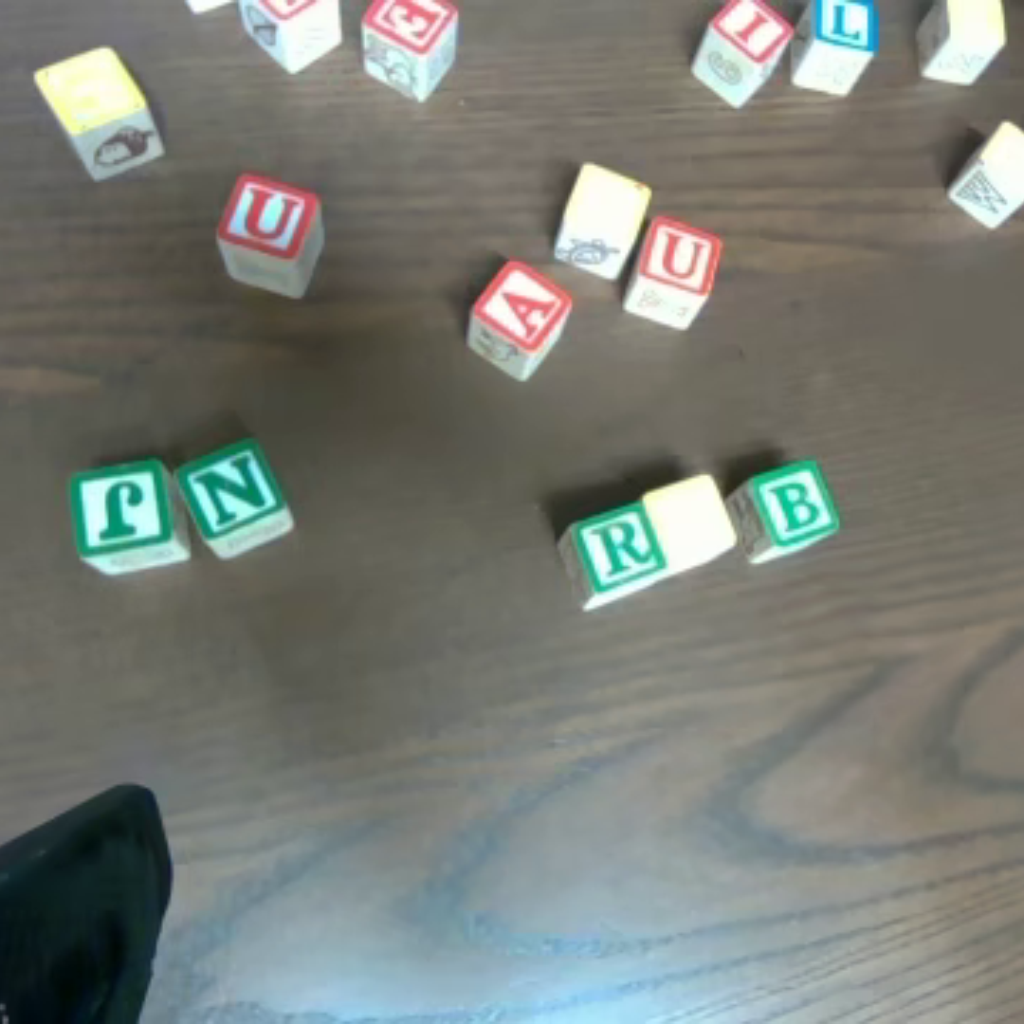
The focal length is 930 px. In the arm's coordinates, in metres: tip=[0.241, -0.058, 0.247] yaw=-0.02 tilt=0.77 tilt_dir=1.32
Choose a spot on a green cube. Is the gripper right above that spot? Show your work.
Green cube: pixel (231, 493)
Going straight down, the gripper lands at: (450, 801)
Gap right in the image ≈ -0.082 m
Gap up in the image ≈ 0.101 m
Image right, in the arm's axes = (cos(yaw), sin(yaw)) = (cos(-0.02), sin(-0.02)) = (1.000, -0.020)
Image up, in the arm's axes = (-sin(yaw), cos(yaw)) = (0.020, 1.000)
Move = gap right · image right + gap up · image up = -0.082 · (1.000, -0.020) + 0.101 · (0.020, 1.000) = (-0.080, 0.103) m
Goal = tip + move = (0.241, -0.058) + (-0.080, 0.103) = (0.161, 0.045) m
Length of the move = √((-0.080)² + 0.103²) = 0.130 m
Lined up (within 0.02 m)? 0.130 ≥ 0.02, so no
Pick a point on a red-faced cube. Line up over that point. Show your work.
Red-faced cube: pixel (268, 237)
Going straight down, the gripper lands at: (450, 801)
Gap right in the image ≈ -0.081 m
Gap up in the image ≈ 0.199 m
Image right, in the arm's axes = (cos(yaw), sin(yaw)) = (cos(-0.02), sin(-0.02)) = (1.000, -0.020)
Image up, in the arm's axes = (-sin(yaw), cos(yaw)) = (0.020, 1.000)
Move = gap right · image right + gap up · image up = -0.081 · (1.000, -0.020) + 0.199 · (0.020, 1.000) = (-0.077, 0.201) m
Goal = tip + move = (0.241, -0.058) + (-0.077, 0.201) = (0.164, 0.143) m
Length of the move = √((-0.077)² + 0.201²) = 0.215 m
Lined up before the move (within 0.02 m)? 0.215 ≥ 0.02, so no
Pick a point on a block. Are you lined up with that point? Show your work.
Block: pixel (92, 89)
Going straight down, the gripper lands at: (450, 801)
Gap right in the image ≈ -0.150 m
Gap up in the image ≈ 0.252 m
Image right, in the arm's axes = (cos(yaw), sin(yaw)) = (cos(-0.02), sin(-0.02)) = (1.000, -0.020)
Image up, in the arm's axes = (-sin(yaw), cos(yaw)) = (0.020, 1.000)
Move = gap right · image right + gap up · image up = -0.150 · (1.000, -0.020) + 0.252 · (0.020, 1.000) = (-0.145, 0.255) m
Goal = tip + move = (0.241, -0.058) + (-0.145, 0.255) = (0.096, 0.197) m
Length of the move = √((-0.145)² + 0.255²) = 0.293 m
Lined up (within 0.02 m)? 0.293 ≥ 0.02, so no
